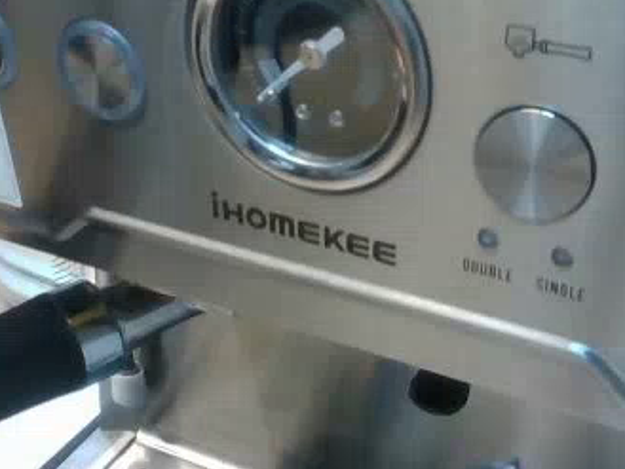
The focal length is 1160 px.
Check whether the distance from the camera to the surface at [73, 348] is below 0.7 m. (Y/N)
Y.
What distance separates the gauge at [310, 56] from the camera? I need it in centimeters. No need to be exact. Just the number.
20
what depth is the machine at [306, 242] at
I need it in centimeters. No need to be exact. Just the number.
22
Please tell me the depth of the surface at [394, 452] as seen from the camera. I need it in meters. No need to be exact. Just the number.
0.39
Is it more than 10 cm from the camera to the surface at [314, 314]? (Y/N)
Y.
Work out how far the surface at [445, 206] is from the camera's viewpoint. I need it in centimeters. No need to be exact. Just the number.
20
